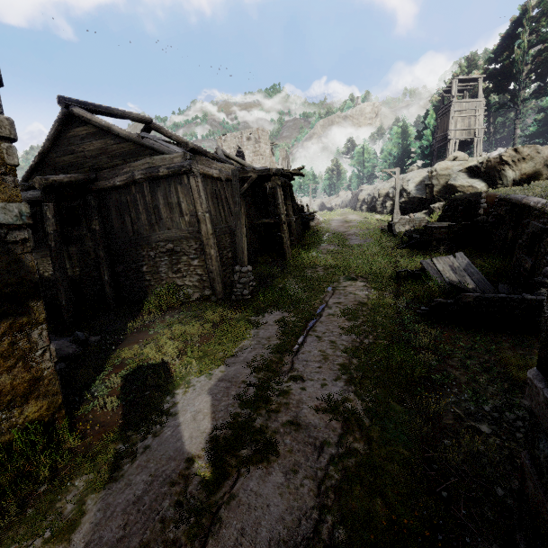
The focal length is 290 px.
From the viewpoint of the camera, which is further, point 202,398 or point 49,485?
point 202,398

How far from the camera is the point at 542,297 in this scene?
7.07 m

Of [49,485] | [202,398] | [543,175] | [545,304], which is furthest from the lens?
[543,175]

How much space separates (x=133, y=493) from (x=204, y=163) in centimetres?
1121

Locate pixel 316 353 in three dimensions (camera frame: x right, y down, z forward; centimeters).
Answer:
(103, 192, 700)

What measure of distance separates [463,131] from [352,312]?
108 feet

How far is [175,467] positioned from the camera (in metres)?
4.32

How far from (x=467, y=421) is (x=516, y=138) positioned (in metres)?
41.1

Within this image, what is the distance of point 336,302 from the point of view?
980 cm

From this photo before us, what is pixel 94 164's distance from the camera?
39.3 ft

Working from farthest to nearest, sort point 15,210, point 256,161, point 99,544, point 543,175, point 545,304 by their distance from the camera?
point 256,161
point 543,175
point 15,210
point 99,544
point 545,304

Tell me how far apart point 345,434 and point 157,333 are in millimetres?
6537

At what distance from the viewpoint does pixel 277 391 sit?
229 inches

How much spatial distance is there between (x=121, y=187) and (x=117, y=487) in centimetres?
1091

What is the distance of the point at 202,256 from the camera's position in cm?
1147

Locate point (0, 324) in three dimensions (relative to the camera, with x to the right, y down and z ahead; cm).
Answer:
(-430, 79, 449)

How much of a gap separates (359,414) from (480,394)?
240 cm

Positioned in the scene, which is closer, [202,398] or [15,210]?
[15,210]

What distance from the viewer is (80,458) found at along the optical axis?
4668mm

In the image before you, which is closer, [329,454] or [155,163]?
[329,454]

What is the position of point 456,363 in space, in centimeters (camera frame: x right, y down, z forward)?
(403, 197, 638)

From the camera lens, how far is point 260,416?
522 centimetres

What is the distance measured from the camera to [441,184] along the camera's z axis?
85.5ft
